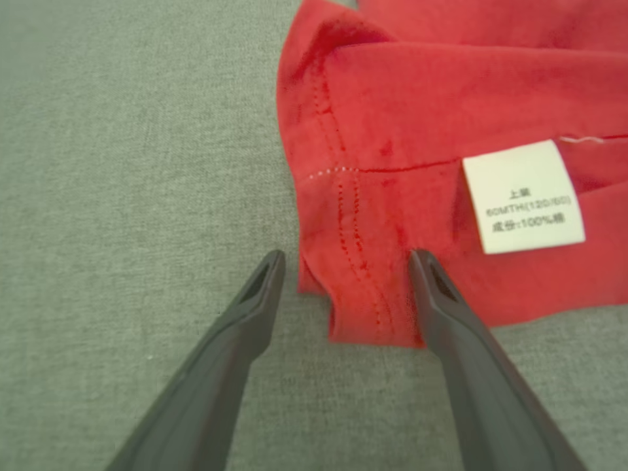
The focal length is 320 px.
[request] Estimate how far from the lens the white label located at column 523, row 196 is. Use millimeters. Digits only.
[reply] 79
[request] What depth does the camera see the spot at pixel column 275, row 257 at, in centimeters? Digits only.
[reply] 9.7
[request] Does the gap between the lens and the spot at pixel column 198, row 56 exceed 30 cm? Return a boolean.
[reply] false
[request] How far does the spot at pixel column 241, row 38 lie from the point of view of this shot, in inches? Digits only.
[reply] 5.9
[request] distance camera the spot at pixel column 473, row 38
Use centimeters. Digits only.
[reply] 11.2
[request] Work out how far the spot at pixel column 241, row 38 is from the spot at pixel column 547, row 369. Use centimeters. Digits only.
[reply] 17.7
